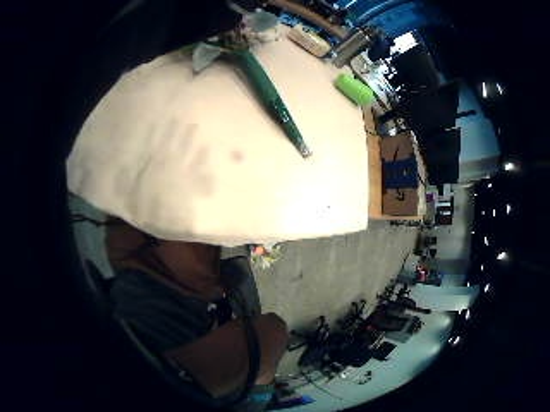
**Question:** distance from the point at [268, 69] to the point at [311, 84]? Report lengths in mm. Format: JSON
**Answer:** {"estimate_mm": 135}

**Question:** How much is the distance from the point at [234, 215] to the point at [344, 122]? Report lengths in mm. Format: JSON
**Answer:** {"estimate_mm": 409}

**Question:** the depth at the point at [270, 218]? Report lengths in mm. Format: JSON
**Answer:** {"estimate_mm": 238}

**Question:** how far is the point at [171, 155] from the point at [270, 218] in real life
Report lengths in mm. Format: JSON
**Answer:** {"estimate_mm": 194}

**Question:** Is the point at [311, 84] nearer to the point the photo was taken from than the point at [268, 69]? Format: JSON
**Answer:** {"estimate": false}

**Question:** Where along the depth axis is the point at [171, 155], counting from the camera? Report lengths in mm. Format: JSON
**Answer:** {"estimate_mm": 156}

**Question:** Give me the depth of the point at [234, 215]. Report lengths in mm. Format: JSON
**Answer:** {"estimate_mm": 205}

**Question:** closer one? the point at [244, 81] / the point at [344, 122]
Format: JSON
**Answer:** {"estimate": "point at [244, 81]"}

